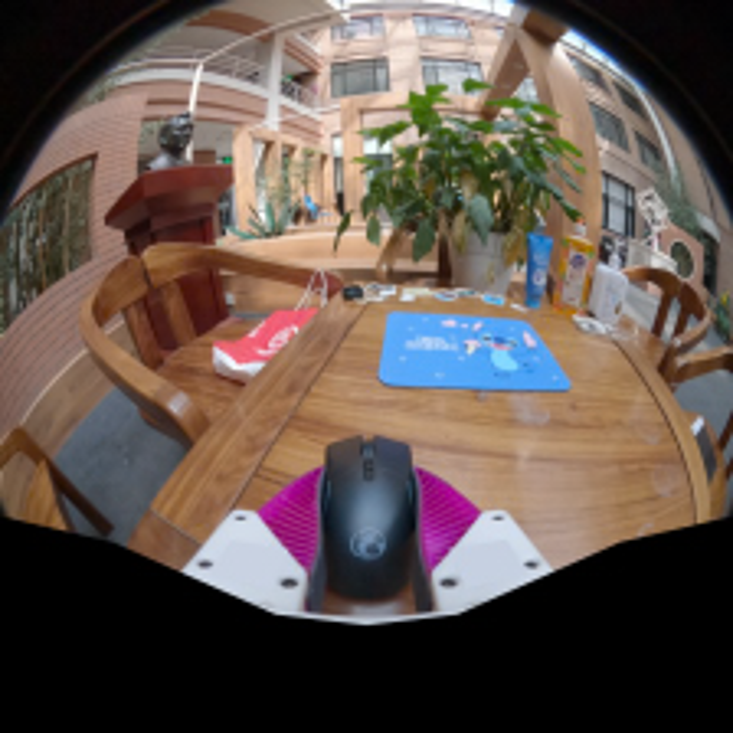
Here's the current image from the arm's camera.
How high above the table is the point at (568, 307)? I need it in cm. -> 1.9 centimeters
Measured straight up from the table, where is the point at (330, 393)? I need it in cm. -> 0.0 centimeters
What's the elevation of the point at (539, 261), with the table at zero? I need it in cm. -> 10.2 centimeters
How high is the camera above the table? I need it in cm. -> 20.0 centimeters
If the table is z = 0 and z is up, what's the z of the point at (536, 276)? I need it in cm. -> 7.1 centimeters
